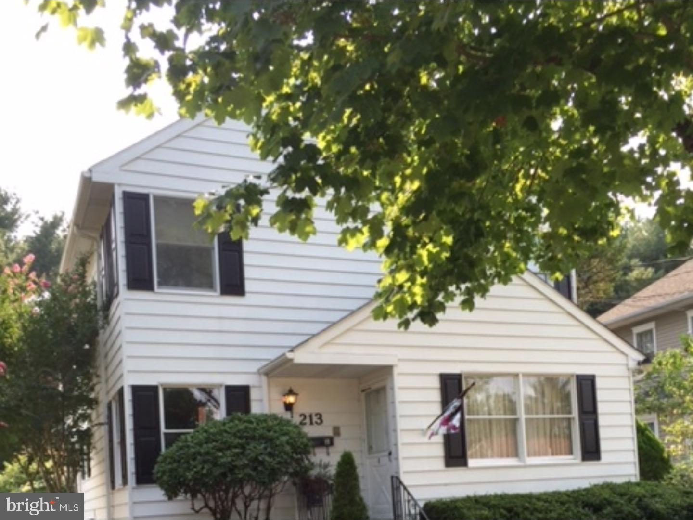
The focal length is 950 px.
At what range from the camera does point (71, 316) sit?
1512cm

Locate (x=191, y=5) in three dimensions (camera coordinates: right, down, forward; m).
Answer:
(-1.04, -1.71, 6.34)

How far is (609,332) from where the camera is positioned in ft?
51.9

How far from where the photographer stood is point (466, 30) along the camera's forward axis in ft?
25.7

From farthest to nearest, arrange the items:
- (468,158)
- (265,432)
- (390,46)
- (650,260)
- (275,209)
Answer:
1. (650,260)
2. (275,209)
3. (265,432)
4. (468,158)
5. (390,46)

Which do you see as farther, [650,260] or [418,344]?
[650,260]

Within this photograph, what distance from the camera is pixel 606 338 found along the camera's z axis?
15789 millimetres

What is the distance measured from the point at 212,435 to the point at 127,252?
2.92m

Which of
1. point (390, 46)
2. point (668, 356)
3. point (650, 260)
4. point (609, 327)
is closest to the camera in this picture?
point (390, 46)

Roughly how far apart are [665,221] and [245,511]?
6.81 m

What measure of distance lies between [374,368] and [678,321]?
16087 millimetres

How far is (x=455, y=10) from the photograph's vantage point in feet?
19.6

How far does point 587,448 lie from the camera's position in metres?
15.2

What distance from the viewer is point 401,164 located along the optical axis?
332 inches

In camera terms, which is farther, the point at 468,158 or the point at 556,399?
the point at 556,399

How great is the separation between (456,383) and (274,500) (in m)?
3.24

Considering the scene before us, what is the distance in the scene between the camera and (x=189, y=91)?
7.64 metres

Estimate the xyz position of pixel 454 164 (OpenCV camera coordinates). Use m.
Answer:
(0.91, -0.80, 7.96)

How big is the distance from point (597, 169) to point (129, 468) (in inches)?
315

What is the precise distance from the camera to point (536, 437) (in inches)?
590

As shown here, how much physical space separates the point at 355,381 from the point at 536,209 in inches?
235

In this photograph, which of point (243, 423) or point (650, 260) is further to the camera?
point (650, 260)

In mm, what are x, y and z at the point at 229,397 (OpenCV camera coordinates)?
(-1691, 1991, 13711)
